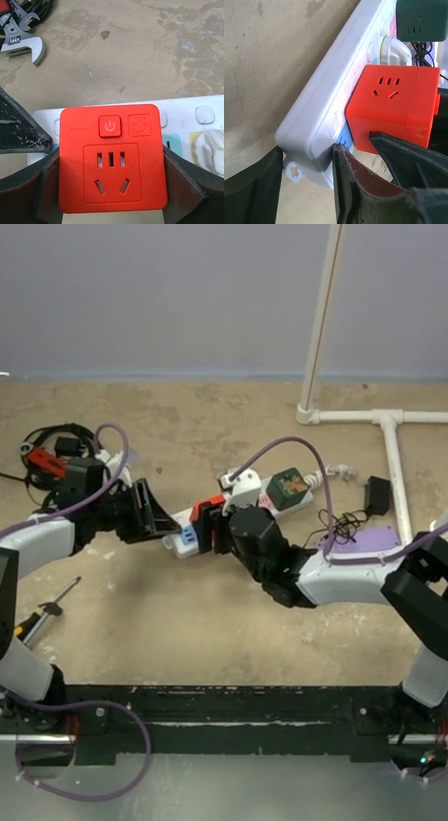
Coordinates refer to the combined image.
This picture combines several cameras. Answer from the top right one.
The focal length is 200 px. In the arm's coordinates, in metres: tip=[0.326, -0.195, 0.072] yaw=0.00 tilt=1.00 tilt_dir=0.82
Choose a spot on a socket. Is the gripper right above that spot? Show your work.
Socket: pixel (327, 107)
Going straight down, the gripper lands at: (311, 146)
Offset right in the picture ≈ 0.000 m
Offset up in the picture ≈ 0.031 m
Picture right, in the arm's axes = (cos(yaw), sin(yaw)) = (cos(0.00), sin(0.00)) = (1.000, 0.000)
Picture up, in the arm's axes = (-sin(yaw), cos(yaw)) = (0.000, 1.000)
Move = offset right × picture right + offset up × picture up = 0.000 × (1.000, 0.000) + 0.031 × (0.000, 1.000) = (0.000, 0.031) m
New position = tip + move = (0.326, -0.195) + (0.000, 0.031) = (0.326, -0.164) m
Length of the move = √(0.000² + 0.031²) = 0.031 m
Lined up (within 0.02 m)? 0.031 ≥ 0.02, so no
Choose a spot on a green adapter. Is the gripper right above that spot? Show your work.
Green adapter: pixel (424, 19)
Going straight down, the gripper lands at: (311, 146)
Offset right in the picture ≈ 0.165 m
Offset up in the picture ≈ 0.119 m
Picture right, in the arm's axes = (cos(yaw), sin(yaw)) = (cos(0.00), sin(0.00)) = (1.000, 0.000)
Picture up, in the arm's axes = (-sin(yaw), cos(yaw)) = (0.000, 1.000)
Move = offset right × picture right + offset up × picture up = 0.165 × (1.000, 0.000) + 0.119 × (0.000, 1.000) = (0.165, 0.119) m
New position = tip + move = (0.326, -0.195) + (0.165, 0.119) = (0.491, -0.076) m
Length of the move = √(0.165² + 0.119²) = 0.203 m
Lined up (within 0.02 m)? 0.203 ≥ 0.02, so no
